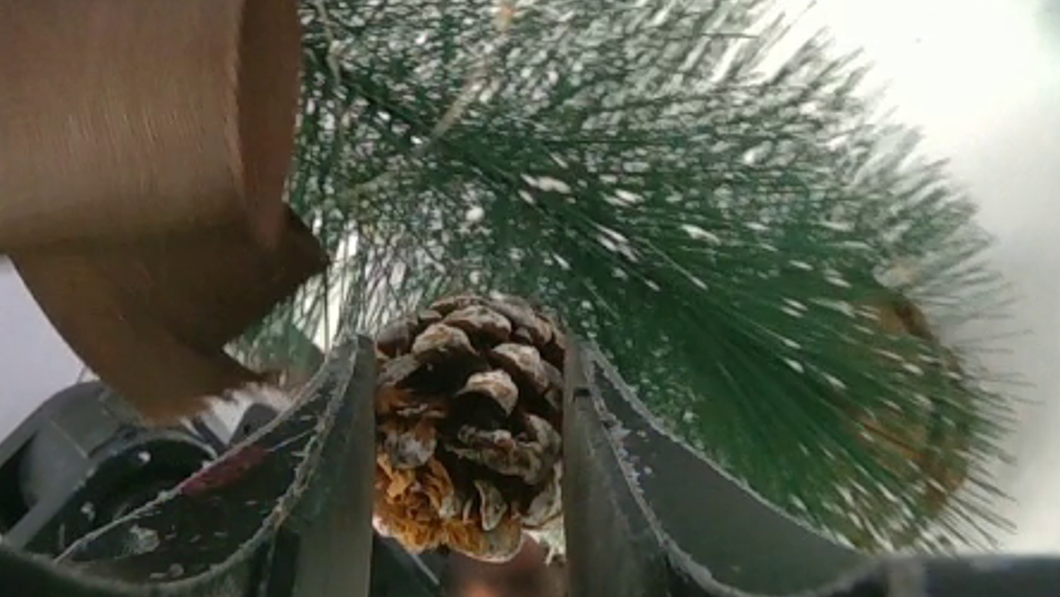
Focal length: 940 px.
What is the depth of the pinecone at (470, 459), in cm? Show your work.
Real span ≈ 4.1 cm
Edge pixels: (470, 294), (470, 555)
Span in pixels = 555 - 294 = 261 px
Distance from the camera = focal length × real span / span in pixels = 940 × 4.1 / 261 = 14.8 cm
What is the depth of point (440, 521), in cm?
14.5
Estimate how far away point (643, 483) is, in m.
0.09
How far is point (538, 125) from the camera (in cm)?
17.8
